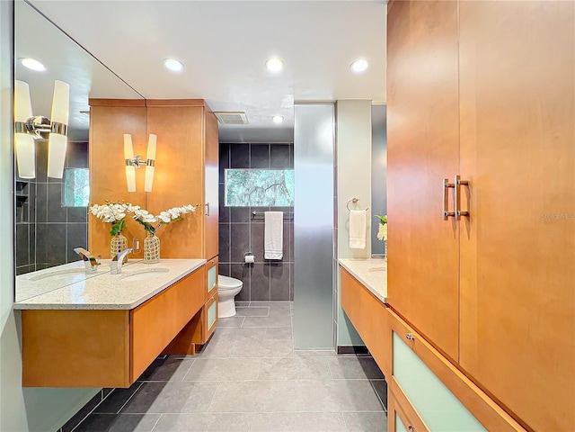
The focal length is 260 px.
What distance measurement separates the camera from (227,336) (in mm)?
2742

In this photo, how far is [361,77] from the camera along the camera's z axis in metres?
1.98

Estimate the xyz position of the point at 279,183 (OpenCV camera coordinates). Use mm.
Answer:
(-115, -496, 3932)

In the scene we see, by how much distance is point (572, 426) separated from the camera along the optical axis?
45 centimetres

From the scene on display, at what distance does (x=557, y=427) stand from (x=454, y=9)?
1027 millimetres

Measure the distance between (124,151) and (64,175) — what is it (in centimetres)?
70

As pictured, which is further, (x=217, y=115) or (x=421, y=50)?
(x=217, y=115)

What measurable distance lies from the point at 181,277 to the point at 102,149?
113cm

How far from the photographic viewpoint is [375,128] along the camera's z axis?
2.48m

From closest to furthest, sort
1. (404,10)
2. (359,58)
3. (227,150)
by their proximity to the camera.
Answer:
(404,10) → (359,58) → (227,150)

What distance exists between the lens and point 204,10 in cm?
132

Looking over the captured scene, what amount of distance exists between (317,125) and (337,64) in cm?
73

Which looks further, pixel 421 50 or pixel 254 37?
pixel 254 37

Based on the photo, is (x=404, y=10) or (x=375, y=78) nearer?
(x=404, y=10)

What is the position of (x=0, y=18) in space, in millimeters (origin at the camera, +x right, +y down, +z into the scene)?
(-1276, -877, 1156)

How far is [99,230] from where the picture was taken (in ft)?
6.37

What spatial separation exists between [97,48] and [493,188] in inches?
86.2

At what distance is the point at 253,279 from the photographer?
3.90m

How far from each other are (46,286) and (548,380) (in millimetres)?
2016

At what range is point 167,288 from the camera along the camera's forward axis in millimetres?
1649

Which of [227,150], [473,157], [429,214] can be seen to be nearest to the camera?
[473,157]

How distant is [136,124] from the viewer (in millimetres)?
2309

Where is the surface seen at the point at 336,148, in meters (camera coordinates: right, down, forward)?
(0.47, -0.64, 2.47)
